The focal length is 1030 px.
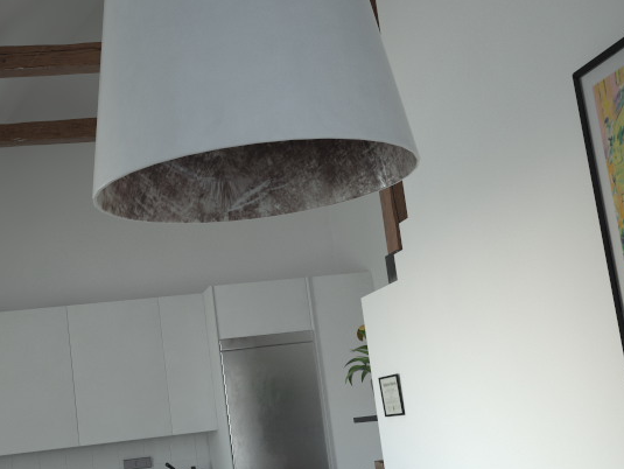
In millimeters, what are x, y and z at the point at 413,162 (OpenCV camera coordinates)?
(215, -152, 2243)

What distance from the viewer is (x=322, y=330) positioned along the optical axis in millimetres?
6686

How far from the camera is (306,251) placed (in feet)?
24.8

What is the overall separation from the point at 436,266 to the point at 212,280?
346 centimetres

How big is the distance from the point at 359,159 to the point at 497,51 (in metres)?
1.20

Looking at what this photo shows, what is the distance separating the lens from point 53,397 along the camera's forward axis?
6.44 metres

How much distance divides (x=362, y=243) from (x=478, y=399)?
127 inches

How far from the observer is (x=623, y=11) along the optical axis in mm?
2770

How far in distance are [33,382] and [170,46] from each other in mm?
4885

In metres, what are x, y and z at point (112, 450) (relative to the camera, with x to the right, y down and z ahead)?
(-1.35, 1.47, 6.91)

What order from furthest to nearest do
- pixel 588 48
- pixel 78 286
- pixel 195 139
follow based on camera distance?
pixel 78 286, pixel 588 48, pixel 195 139

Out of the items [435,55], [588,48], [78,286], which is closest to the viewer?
[588,48]

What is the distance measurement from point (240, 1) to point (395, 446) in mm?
3123

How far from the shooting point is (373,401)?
21.9ft

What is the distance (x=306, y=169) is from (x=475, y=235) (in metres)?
1.35

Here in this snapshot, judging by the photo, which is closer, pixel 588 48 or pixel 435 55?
pixel 588 48

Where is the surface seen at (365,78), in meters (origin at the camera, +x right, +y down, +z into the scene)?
(0.10, -0.30, 2.02)

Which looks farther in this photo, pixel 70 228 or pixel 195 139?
pixel 70 228

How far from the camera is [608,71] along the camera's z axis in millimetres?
2799

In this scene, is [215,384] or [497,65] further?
[215,384]

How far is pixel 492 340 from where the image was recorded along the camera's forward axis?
3661 mm

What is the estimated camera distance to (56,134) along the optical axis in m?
6.82

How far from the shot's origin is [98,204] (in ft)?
7.18
